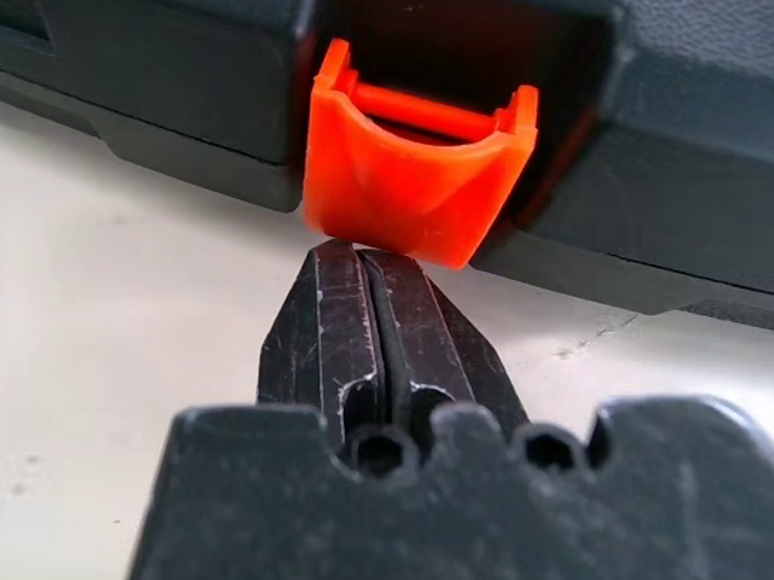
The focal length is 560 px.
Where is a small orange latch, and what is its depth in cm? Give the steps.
Pixel: (418, 169)
Edge pixels: (308, 132), (516, 183)
Size in pixels = sqrt((516 - 308)**2 + (183 - 132)**2) = 214 px
Real size ~ 2.6 cm
Depth = focal length * real size / size in pixels = 560 * 2.6 / 214 = 6.8 cm
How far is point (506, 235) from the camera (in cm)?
8.4
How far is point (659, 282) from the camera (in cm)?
8.4
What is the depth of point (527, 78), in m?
0.07
